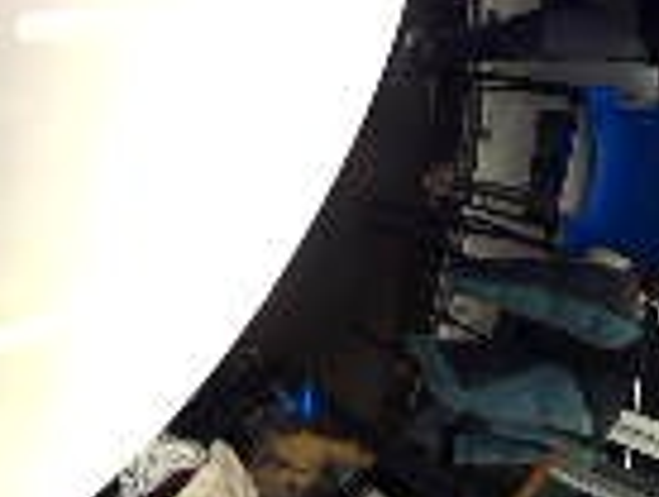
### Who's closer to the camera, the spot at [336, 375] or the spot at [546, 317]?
The spot at [546, 317].

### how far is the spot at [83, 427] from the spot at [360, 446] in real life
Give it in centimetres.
92.4 cm.

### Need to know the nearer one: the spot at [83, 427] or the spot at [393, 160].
The spot at [83, 427].

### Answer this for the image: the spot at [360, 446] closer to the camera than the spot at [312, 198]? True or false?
False.

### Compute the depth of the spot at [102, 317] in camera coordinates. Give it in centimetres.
11.5 cm.

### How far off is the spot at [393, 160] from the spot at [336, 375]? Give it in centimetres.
103.4 cm.

